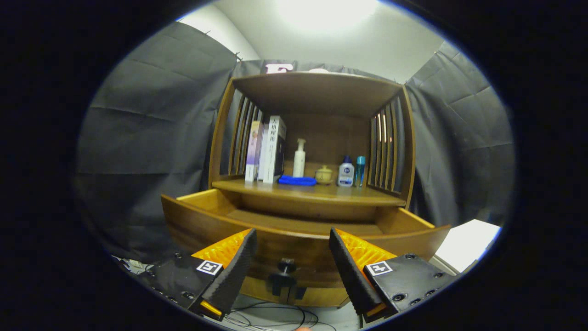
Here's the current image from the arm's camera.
> How far does the small lidded yellowish jar near (324,174) sit from the folded blue cloth near (297,180)? Reply in plain English.
It's about 4.8 inches.
> Looking at this photo, what's the depth of the folded blue cloth near (297,180)? Reply in plain English.
20.7 inches, roughly.
> Hey, which is nearer the camera, the wooden cabinet near (317,138) or the white pump bottle near (299,158)? Reply in plain English.
That would be the white pump bottle.
> Measure how far pixel (319,88) and pixel (236,66) are from each other. Reply in plain English.
That's roughly 47.3 inches.
> I need to know which is nearer the camera, the slim teal bottle near (360,170) or pixel (312,96). Reply in plain English.
Pixel (312,96) is closer to the camera.
> How far does the wooden cabinet near (317,138) sit from the slim teal bottle near (360,170)? Reply in plain English.
It's about 10.3 inches.
> What distance separates the white pump bottle near (299,158) from pixel (207,94)? Reply in plain English.
Approximately 36.9 inches.
